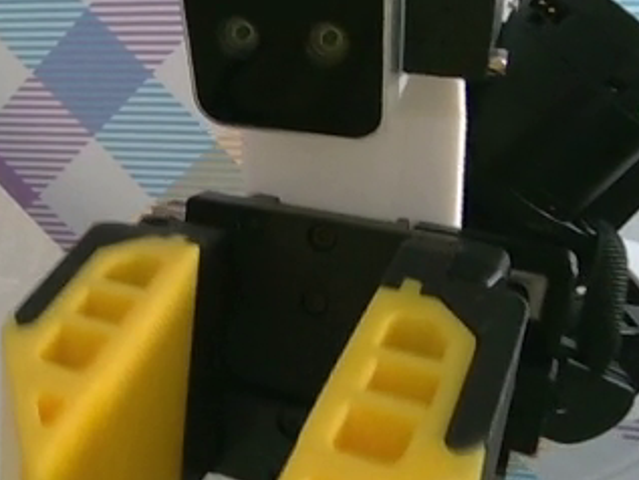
The distance between the camera and pixel 335,1 comes out to 15.1cm.
Out of pixel 468,172 and pixel 263,11, the one further from the camera is pixel 468,172.
Pixel 404,3 lies at roughly 15.3cm from the camera.
The camera is separated from pixel 343,35 by 15.5cm.
The real-world distance between pixel 456,251 and pixel 263,11 is approximately 6.0cm.
